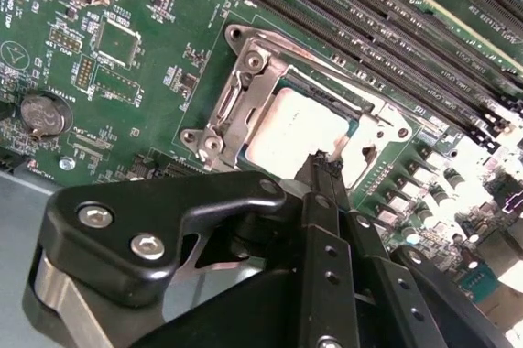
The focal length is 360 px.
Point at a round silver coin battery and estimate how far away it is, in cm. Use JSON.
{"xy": [46, 114], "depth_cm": 17.3}
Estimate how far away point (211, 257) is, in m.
0.10
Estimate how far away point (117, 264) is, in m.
0.07
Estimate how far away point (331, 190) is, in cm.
14.3
